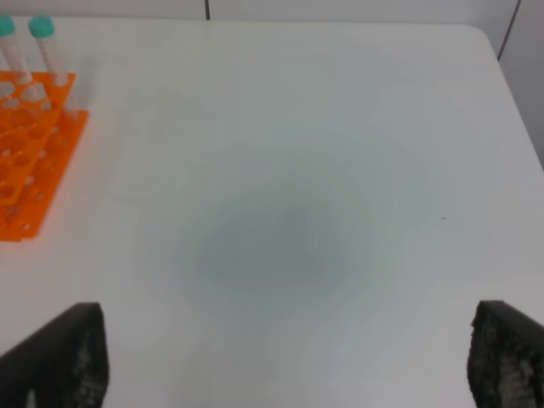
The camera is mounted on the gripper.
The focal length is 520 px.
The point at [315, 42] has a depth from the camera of 63 centimetres.
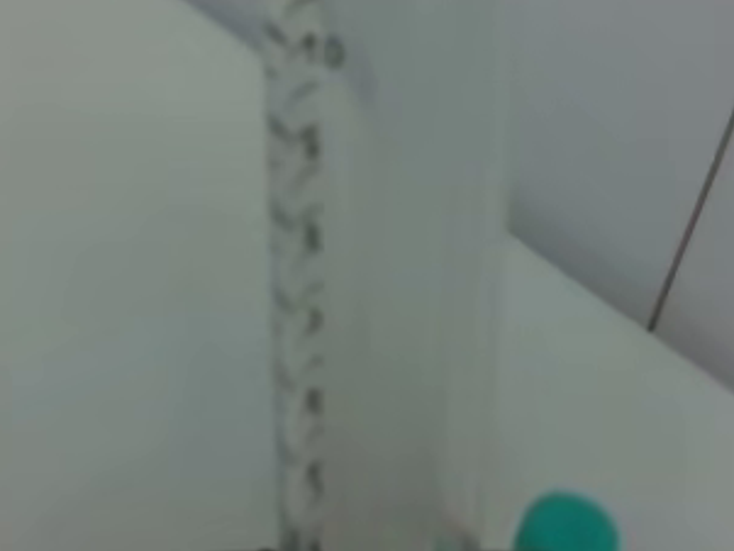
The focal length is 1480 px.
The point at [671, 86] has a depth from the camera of 54 centimetres.
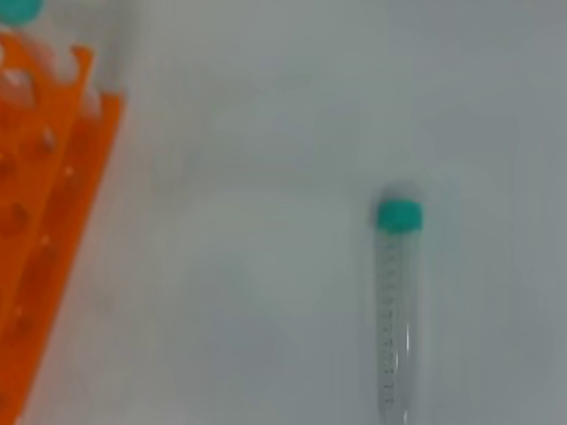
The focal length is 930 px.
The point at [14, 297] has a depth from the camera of 39 centimetres.
